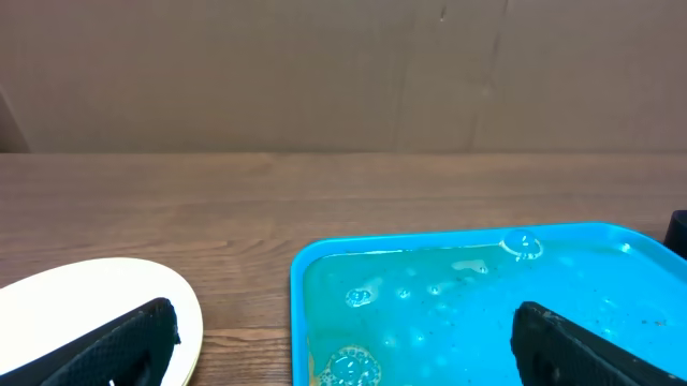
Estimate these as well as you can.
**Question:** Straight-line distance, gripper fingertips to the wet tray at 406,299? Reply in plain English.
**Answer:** From the end effector fingertips to the wet tray at 406,299 it is 240 mm.

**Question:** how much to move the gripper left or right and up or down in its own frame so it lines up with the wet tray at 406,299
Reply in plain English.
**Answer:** The in-plane displacement from the gripper axis to the wet tray at 406,299 amounts to 56 mm right and 156 mm down.

